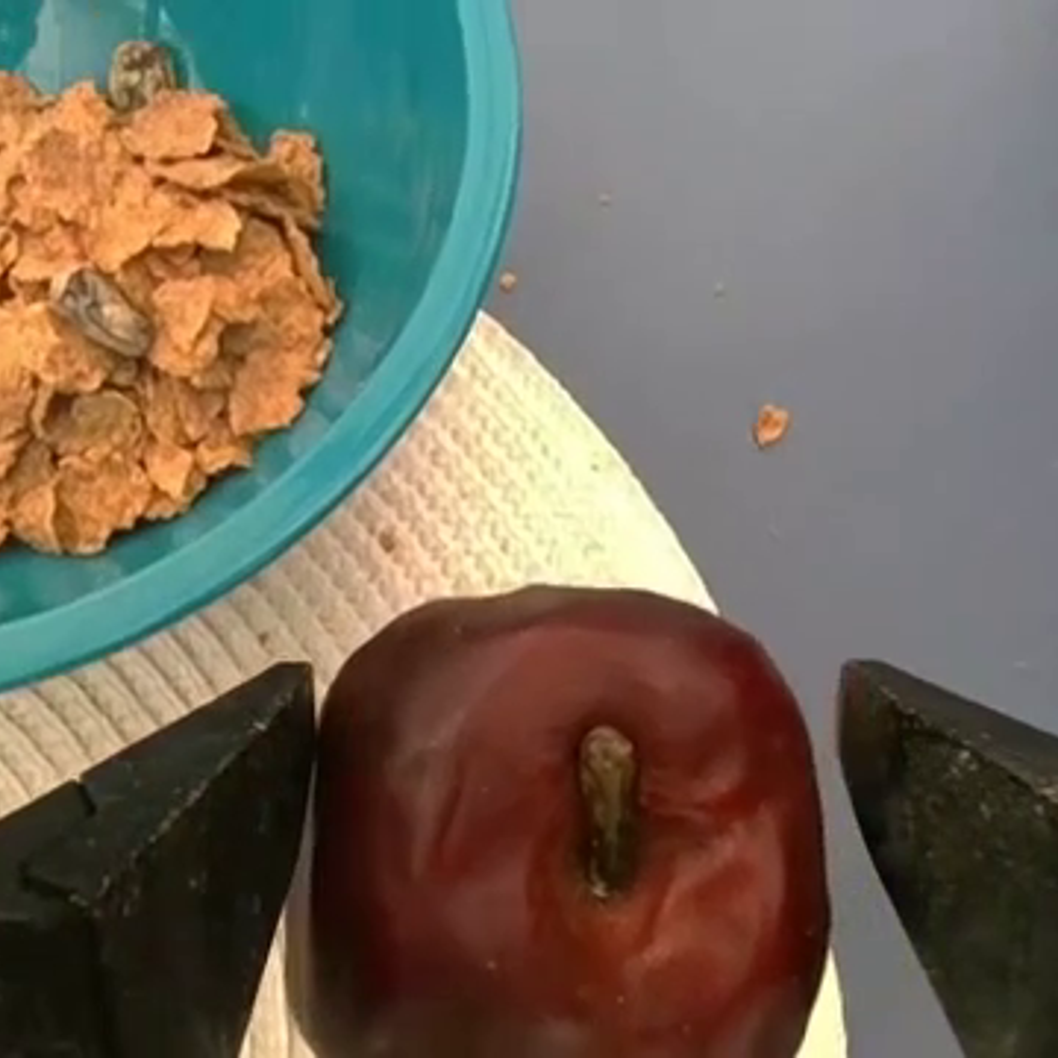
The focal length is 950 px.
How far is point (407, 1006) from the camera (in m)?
0.09
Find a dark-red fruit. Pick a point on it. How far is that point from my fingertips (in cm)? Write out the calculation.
Where the fingertips would meet: at (572, 695), depth ≈ 10.9 cm
Dark-red fruit: at (562, 839), depth ≈ 9.0 cm
Forward = object depth - fingertip depth = 9.0 - 10.9 = -1.9 cm
Right of the fingertips ≈ -0.3 cm
Down from the fingertips ≈ 1.0 cm
Total distance = √(forward² + right² + down²) = √((-1.9)² + (-0.3)² + 1.0²) = 2.2 cm
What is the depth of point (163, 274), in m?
0.15
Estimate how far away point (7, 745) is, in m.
0.15
